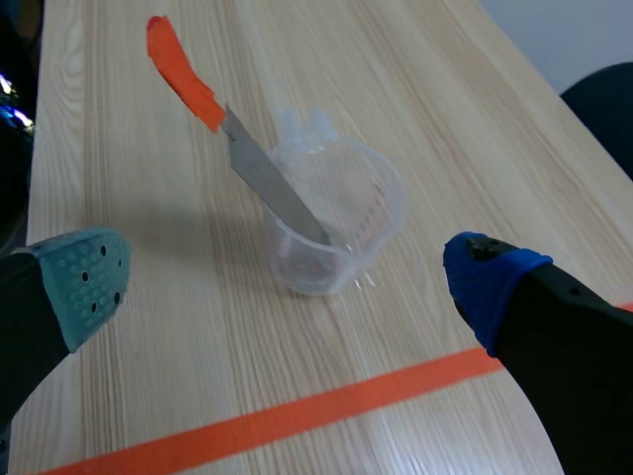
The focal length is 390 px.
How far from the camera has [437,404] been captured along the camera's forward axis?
0.262 m

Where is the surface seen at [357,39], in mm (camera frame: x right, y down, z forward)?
(44, -246, 482)

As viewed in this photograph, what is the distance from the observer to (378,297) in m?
0.298

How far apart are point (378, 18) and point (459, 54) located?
11.9 centimetres

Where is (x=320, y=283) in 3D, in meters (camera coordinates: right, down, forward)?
(-0.001, 0.033, 0.272)

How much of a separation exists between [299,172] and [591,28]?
70.7cm

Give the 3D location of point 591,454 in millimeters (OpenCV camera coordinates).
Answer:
(48, 39, 69)

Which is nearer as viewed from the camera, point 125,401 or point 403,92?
point 125,401

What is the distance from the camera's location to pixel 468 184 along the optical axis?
38.3 cm

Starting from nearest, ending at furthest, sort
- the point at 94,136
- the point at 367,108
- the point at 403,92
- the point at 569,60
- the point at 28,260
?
the point at 28,260, the point at 94,136, the point at 367,108, the point at 403,92, the point at 569,60

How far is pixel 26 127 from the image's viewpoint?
39.97 inches

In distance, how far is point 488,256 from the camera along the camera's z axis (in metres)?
0.094

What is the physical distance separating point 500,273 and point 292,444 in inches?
7.65

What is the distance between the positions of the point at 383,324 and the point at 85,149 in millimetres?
279

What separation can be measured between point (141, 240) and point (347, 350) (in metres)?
0.169

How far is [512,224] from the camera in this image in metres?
0.367

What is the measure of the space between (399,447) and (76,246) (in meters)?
0.229

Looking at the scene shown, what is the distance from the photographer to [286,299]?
0.925 ft

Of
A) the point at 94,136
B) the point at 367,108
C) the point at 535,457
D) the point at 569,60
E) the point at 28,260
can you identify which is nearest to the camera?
the point at 28,260

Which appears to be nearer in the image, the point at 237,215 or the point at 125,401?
the point at 125,401

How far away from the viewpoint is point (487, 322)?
9.6 cm

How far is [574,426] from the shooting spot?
72 mm
